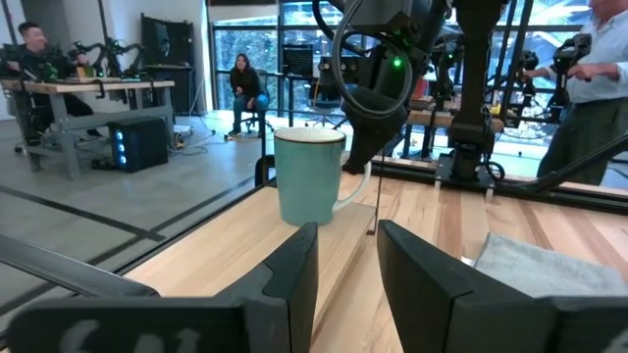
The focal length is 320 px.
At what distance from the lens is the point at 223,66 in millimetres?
5000

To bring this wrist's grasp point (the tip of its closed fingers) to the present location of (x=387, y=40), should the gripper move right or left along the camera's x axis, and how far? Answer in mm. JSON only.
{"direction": "right", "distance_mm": 63}

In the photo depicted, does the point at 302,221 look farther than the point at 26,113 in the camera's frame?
No

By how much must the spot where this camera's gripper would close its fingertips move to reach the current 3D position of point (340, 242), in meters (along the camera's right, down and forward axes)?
(0.019, 0.059, 0.281)

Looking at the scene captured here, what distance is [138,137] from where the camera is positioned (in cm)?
291.9

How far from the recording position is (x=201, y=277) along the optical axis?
0.33 meters

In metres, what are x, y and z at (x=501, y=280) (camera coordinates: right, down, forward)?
(0.224, 0.123, 0.382)

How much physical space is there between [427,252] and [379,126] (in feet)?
0.91

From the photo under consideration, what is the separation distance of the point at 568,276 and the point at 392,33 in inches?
14.45

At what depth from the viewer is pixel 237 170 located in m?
3.17

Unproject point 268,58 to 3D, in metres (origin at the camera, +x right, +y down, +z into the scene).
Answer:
(-0.735, -1.828, 4.775)

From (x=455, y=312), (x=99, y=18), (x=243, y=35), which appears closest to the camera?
(x=455, y=312)

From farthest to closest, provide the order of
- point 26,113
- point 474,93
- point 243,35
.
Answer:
1. point 243,35
2. point 26,113
3. point 474,93

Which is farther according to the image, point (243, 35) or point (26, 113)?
point (243, 35)

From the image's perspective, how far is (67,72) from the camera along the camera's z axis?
8.901 ft

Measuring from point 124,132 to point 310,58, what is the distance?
7.032ft

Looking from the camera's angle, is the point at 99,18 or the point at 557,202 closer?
the point at 557,202

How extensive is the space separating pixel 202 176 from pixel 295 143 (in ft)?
9.18

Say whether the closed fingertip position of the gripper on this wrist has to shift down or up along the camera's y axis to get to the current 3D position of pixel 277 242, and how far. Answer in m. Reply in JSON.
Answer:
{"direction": "down", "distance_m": 0.061}

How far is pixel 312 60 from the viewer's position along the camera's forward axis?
12.274 ft

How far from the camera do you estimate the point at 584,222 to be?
58.3 cm

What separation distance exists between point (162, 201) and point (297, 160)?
2.32 m

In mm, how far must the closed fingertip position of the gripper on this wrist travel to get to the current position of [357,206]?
395

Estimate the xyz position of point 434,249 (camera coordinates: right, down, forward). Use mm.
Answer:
(30, 18, 81)

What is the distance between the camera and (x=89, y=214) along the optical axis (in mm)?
2147

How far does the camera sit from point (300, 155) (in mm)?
382

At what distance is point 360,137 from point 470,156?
0.44 m
